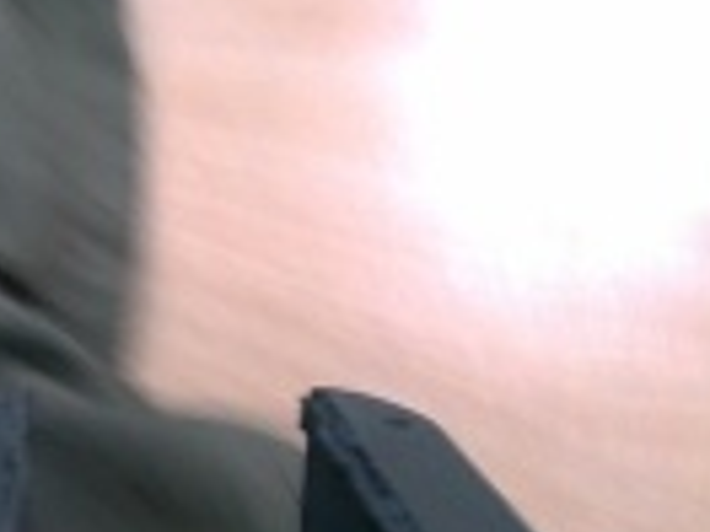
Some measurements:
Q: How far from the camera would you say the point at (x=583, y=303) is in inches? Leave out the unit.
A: 9
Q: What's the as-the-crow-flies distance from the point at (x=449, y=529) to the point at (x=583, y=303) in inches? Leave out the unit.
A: 6
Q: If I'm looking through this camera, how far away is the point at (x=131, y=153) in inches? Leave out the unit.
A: 9
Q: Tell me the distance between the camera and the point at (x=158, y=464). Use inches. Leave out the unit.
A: 7
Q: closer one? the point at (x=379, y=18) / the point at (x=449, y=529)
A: point at (x=449, y=529)
